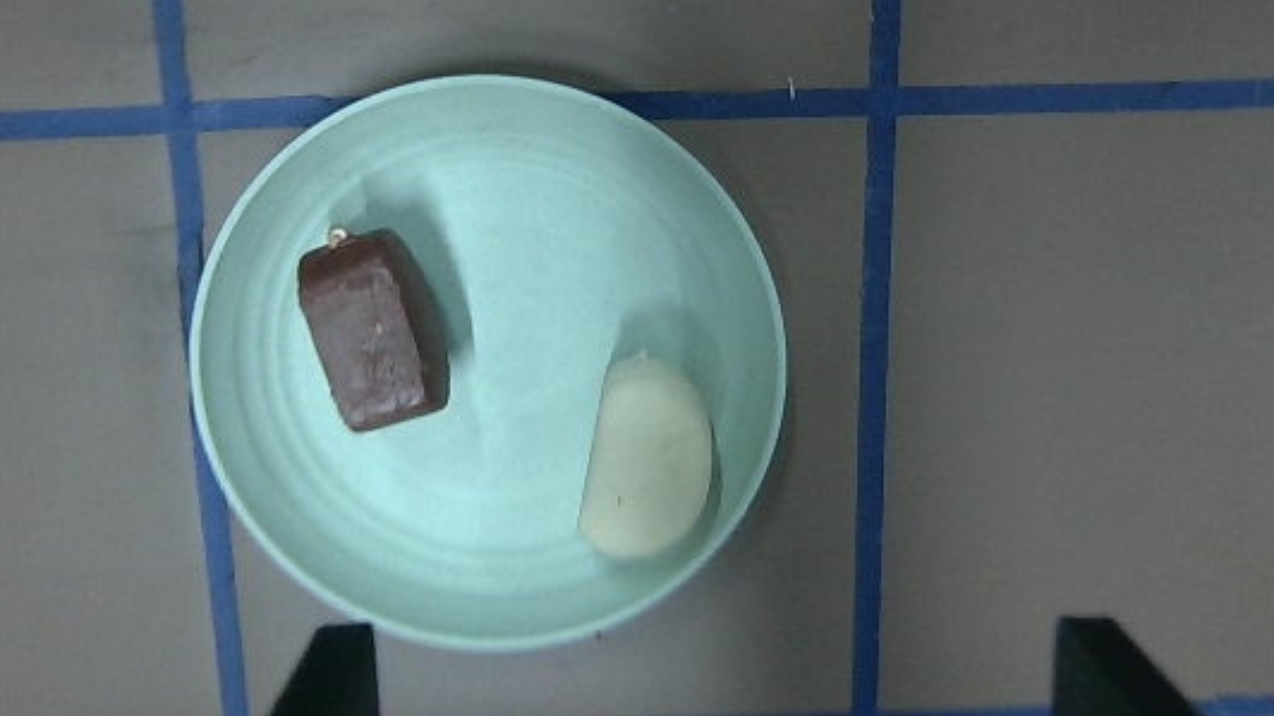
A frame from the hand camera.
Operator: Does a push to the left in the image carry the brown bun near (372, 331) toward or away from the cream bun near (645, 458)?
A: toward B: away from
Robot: B
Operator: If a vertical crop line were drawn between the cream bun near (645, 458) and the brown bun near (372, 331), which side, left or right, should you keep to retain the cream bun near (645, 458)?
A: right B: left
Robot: A
